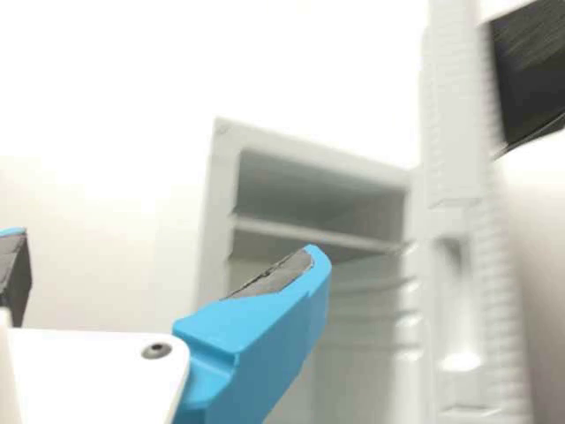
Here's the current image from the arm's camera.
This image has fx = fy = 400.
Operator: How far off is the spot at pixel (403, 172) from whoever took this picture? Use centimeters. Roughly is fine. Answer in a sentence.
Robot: From the lens, the spot at pixel (403, 172) is about 41 cm away.
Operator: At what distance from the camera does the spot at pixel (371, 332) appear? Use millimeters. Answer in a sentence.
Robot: Relative to the camera, the spot at pixel (371, 332) sits at a depth of 438 mm.
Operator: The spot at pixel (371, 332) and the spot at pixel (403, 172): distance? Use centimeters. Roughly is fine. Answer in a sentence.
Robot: Measured in 3D, the distance from the spot at pixel (371, 332) to the spot at pixel (403, 172) is 18 cm.
